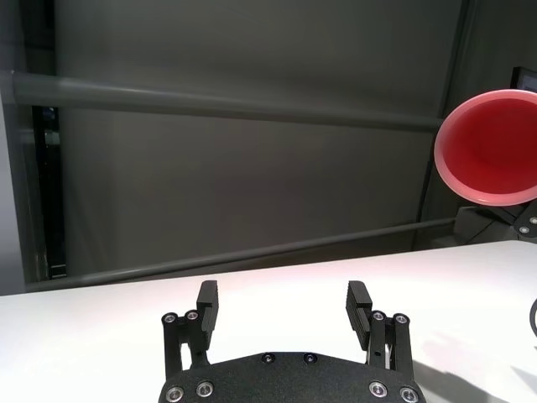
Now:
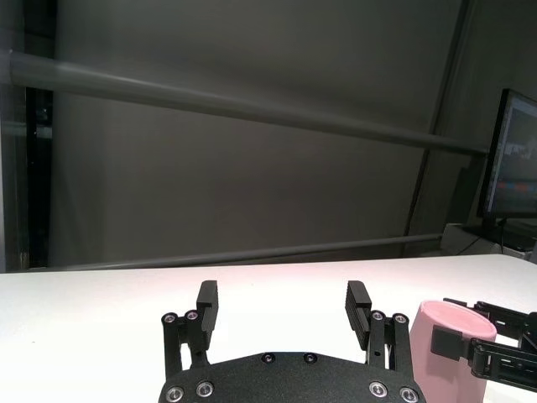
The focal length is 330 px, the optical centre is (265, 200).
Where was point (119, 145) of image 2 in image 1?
[126, 152]
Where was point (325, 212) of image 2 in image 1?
[335, 203]
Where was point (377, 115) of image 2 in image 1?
[384, 101]
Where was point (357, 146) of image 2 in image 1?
[364, 134]
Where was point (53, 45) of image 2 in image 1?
[53, 57]
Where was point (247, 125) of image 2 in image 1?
[252, 122]
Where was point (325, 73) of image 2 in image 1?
[328, 63]
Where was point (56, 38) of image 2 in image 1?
[56, 50]
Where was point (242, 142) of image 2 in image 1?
[248, 139]
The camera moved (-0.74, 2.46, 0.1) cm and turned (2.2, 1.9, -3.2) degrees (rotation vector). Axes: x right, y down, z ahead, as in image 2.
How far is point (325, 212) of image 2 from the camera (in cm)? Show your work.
Match in image 1: (335, 203)
Lens distortion: small
Corrected for the turn = (335, 203) rotated by (-2.2, -1.9, 3.2) degrees = (323, 219)
Disparity in y = 219 - 212 = 7 px, too small to triangulate
Depth by eye ≈ 117.5 cm
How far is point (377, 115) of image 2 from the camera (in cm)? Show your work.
Match in image 1: (384, 101)
Lens distortion: small
Corrected for the turn = (384, 101) rotated by (-2.2, -1.9, 3.2) degrees = (375, 122)
Disparity in y = 122 - 115 = 7 px, too small to triangulate
Depth by eye ≈ 118.0 cm
